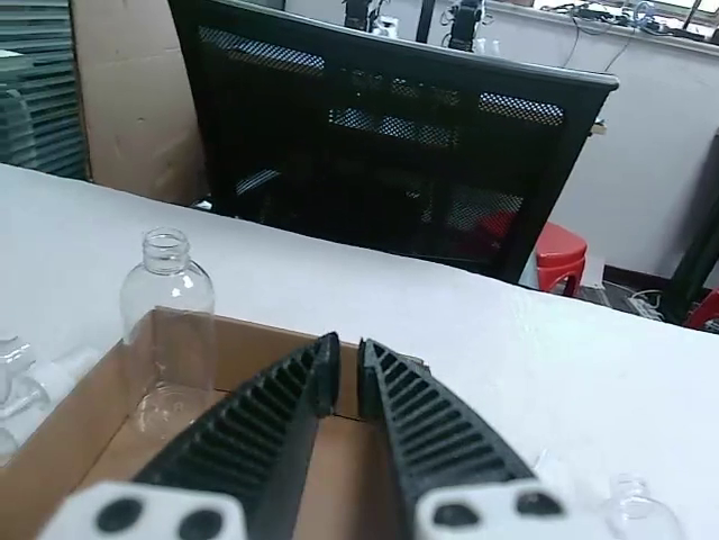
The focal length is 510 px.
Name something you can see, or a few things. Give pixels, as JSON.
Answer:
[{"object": "black mesh chair", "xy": [394, 146]}]

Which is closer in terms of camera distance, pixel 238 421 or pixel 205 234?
pixel 238 421

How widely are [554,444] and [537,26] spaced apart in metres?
1.842

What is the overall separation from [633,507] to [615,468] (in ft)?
0.103

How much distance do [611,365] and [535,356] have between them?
0.062 m

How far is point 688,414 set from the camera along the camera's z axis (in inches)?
14.04

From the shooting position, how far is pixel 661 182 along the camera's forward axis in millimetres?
1963

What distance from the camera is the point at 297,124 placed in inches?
22.59

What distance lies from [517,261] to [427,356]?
0.323 metres

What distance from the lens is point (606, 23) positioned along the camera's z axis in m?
1.762

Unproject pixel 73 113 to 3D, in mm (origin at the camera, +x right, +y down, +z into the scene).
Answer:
(-598, -317, 1023)

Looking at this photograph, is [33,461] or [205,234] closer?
[33,461]

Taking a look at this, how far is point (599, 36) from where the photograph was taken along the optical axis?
5.825ft

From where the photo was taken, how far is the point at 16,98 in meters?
0.957

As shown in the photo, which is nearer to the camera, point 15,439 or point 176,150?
point 15,439

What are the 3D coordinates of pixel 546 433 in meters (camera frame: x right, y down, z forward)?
(0.110, 0.101, 0.316)

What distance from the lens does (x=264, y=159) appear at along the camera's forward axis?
63.3cm

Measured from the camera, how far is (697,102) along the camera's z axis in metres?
1.816
